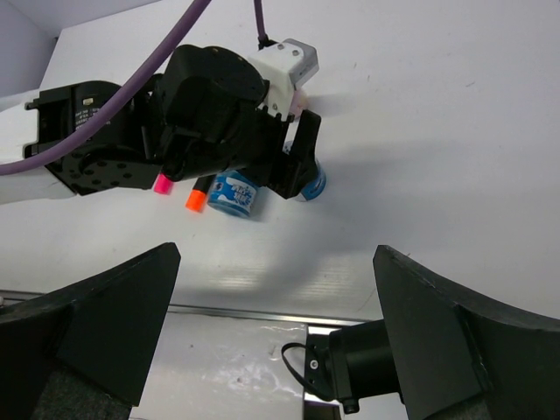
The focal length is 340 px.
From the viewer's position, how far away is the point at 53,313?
0.244ft

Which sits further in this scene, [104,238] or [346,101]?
[104,238]

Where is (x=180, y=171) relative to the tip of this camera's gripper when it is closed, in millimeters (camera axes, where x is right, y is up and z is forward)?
(-85, 50, 142)

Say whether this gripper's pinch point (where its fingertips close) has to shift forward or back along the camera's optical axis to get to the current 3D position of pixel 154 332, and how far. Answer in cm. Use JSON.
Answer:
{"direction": "back", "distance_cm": 2.4}

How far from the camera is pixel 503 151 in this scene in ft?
1.440

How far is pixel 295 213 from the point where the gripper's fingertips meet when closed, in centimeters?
36.0

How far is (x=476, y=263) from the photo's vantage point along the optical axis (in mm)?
407

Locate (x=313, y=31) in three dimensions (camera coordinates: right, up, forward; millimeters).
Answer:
(47, 320, 618)

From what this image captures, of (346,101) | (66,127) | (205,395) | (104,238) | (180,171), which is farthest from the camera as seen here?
(104,238)

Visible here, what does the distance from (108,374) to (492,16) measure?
0.641m

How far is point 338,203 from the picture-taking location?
1.613ft

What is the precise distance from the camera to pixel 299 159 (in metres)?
0.369

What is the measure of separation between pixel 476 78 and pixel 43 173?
1.739 ft

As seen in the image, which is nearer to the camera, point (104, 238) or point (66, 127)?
point (66, 127)

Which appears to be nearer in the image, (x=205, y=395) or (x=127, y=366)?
(x=127, y=366)

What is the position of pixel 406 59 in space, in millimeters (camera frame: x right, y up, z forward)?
(186, 232, 534)

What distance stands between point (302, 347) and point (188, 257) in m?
0.230

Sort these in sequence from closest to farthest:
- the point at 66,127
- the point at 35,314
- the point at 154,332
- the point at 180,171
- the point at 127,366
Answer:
the point at 35,314, the point at 127,366, the point at 154,332, the point at 66,127, the point at 180,171

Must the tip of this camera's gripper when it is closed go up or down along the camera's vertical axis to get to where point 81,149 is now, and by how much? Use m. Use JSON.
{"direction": "up", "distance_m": 0.059}

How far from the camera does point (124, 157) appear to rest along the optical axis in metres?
0.253

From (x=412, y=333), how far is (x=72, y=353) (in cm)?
9.1

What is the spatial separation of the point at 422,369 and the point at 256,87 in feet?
0.745

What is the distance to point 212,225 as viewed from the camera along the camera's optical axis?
551mm

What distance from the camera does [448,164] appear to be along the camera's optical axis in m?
0.457

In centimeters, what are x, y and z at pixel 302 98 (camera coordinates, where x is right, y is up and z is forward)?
(2.3, 17.0, 53.6)

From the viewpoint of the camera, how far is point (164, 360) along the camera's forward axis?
0.497m
